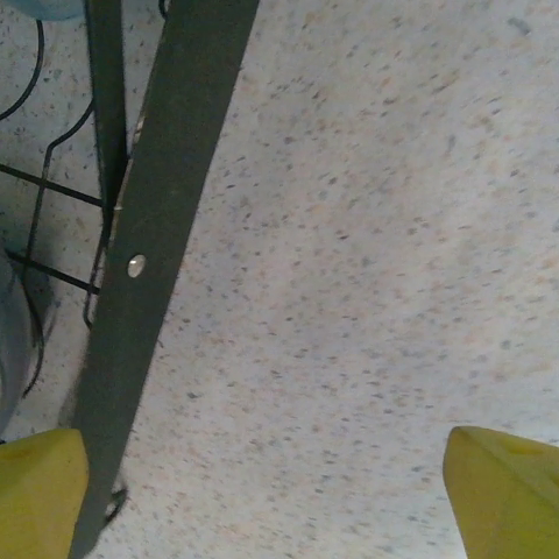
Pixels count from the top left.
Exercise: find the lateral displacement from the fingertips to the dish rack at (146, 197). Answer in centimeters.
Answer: 3.6 cm left
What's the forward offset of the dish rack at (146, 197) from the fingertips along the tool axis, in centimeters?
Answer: 7.0 cm
